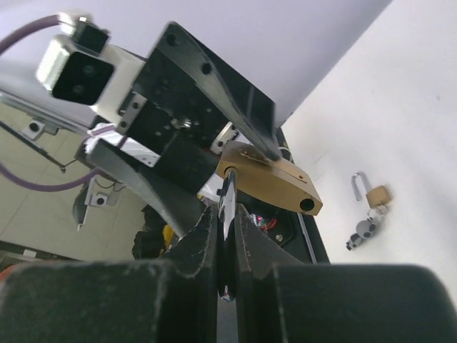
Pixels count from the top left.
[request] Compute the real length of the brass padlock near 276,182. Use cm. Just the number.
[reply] 6.5
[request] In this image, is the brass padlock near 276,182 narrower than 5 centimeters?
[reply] yes
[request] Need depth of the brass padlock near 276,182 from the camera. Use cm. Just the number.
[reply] 16.1
